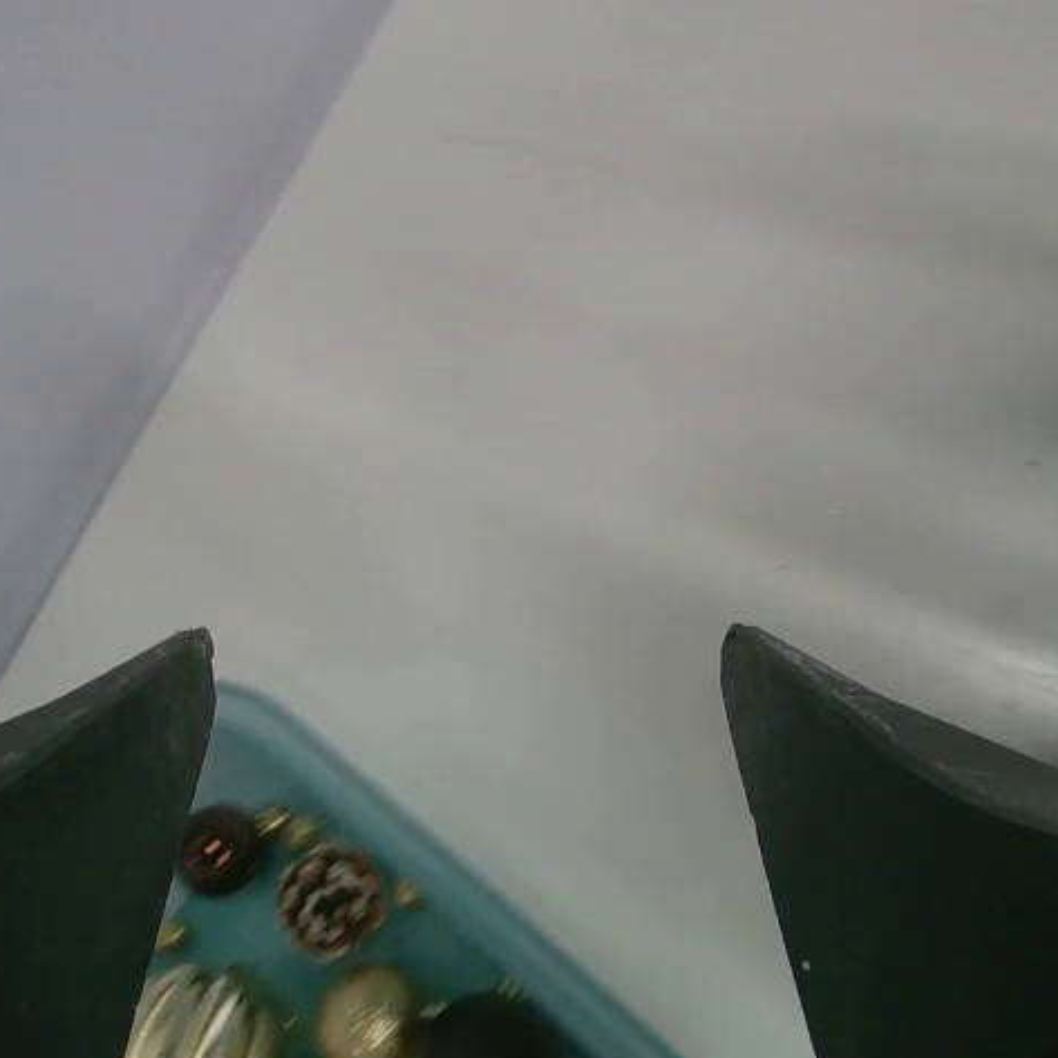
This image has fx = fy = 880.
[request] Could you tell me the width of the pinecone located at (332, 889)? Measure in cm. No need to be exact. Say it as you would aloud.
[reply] four centimetres
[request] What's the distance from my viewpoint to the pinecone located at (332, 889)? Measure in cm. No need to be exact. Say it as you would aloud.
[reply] thirty-two centimetres
